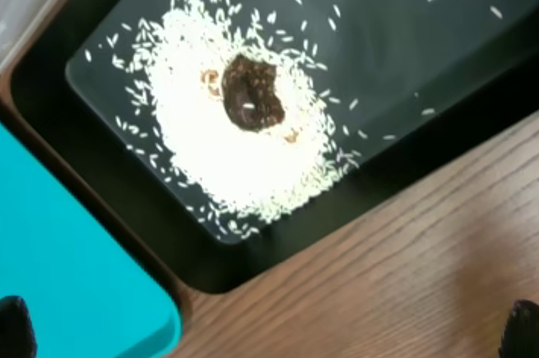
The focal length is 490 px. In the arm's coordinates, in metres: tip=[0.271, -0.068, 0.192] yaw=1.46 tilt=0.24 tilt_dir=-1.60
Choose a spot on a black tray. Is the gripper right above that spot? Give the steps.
Black tray: at (530, 61)
Spot straight below the gripper: (353, 57)
Gap right in the image ≈ 0.087 m
Gap up in the image ≈ 0.005 m
Image right, in the arm's axes = (cos(yaw), sin(yaw)) = (cos(1.46), sin(1.46)) = (0.111, 0.994)
Image up, in the arm's axes = (-sin(yaw), cos(yaw)) = (-0.994, 0.111)
Move = gap right × image right + gap up × image up = 0.087 × (0.111, 0.994) + 0.005 × (-0.994, 0.111) = (0.005, 0.087) m
Target = tip + move = (0.271, -0.068) + (0.005, 0.087) = (0.276, 0.019) m
Distance to move = √(0.005² + 0.087²) = 0.087 m
Lined up (within 0.02 m)? 0.087 ≥ 0.02, so no
